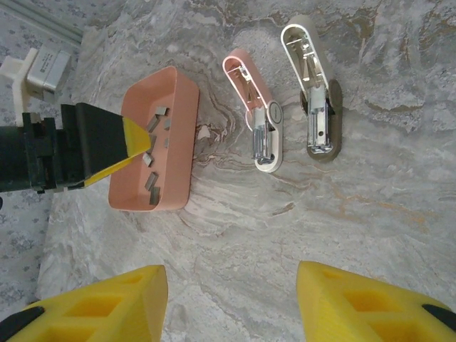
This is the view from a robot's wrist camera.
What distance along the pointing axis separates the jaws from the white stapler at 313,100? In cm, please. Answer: I'd say 16.2 centimetres.
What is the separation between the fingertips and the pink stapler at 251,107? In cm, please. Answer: Roughly 20.1 centimetres.
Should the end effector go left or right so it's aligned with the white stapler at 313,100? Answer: From what I can see, right.
